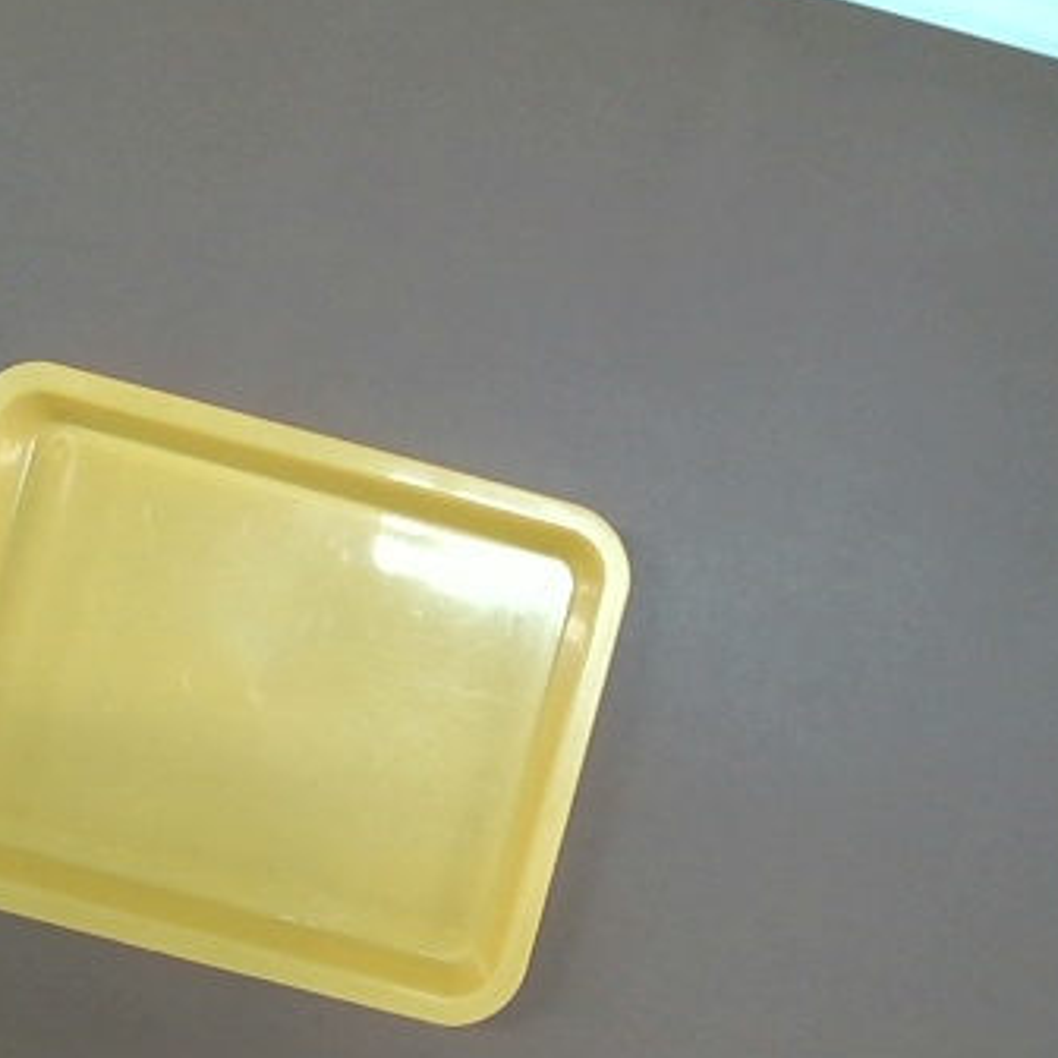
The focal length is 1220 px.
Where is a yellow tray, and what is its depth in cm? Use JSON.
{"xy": [259, 697], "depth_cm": 62.1}
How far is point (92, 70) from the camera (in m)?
0.611
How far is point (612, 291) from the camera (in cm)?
61.8
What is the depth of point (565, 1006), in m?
0.626
